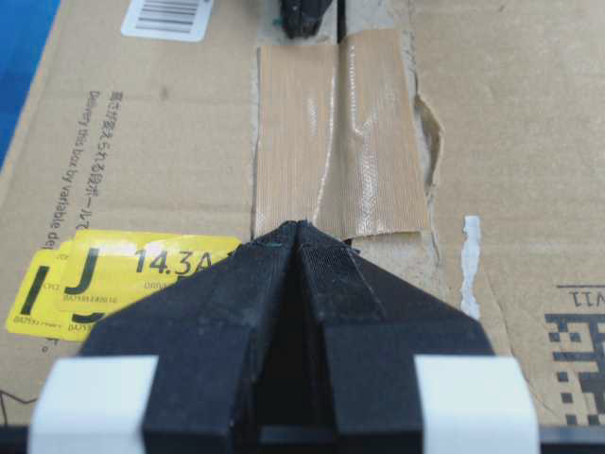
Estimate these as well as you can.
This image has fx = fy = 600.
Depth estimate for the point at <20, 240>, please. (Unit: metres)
about 0.156 metres
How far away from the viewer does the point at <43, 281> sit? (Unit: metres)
about 0.150 metres
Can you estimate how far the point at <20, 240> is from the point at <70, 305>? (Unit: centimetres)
about 2.5 centimetres
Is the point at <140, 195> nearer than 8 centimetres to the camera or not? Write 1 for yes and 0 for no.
0
